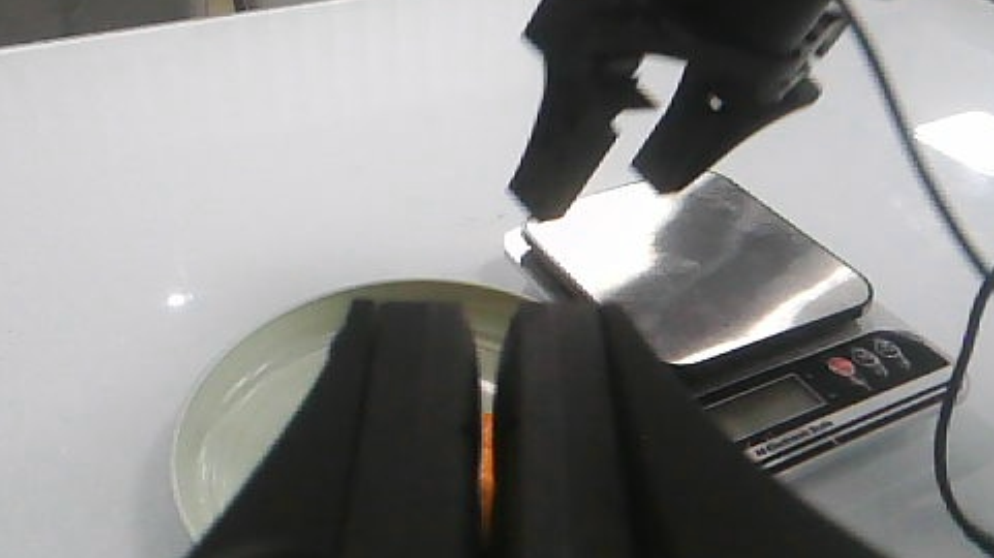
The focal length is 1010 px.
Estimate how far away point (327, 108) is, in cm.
74.1
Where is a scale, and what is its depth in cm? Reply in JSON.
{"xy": [773, 331], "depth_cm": 47.2}
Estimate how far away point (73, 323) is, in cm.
52.0
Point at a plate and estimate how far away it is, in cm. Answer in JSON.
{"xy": [242, 404], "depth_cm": 45.2}
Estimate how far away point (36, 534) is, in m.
0.404
